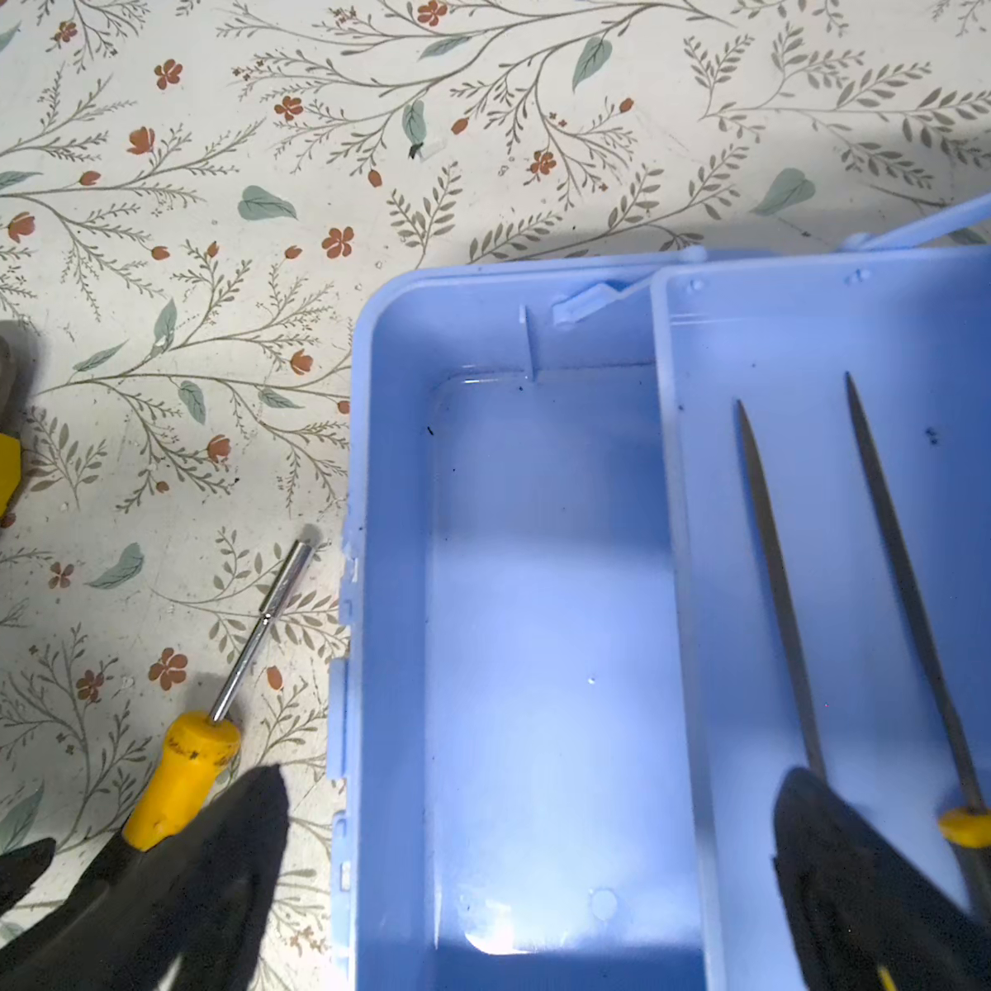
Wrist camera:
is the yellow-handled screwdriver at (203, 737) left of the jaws yes
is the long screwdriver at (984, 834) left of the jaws no
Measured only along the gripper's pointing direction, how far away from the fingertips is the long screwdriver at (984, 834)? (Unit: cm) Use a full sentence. The remaining forward travel before the fingers are even with the long screwdriver at (984, 834) is 2.2 centimetres.
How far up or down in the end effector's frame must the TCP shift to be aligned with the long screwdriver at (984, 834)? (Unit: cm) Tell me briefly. Move the gripper 4.5 centimetres down.
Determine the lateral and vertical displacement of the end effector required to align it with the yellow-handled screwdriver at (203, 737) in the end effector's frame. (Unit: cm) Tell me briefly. It's 12.3 centimetres left and 9.1 centimetres down.
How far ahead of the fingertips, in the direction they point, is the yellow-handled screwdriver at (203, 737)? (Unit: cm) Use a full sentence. The yellow-handled screwdriver at (203, 737) lies ahead of the gripper tips, along the gripper axis, by 9.0 centimetres.
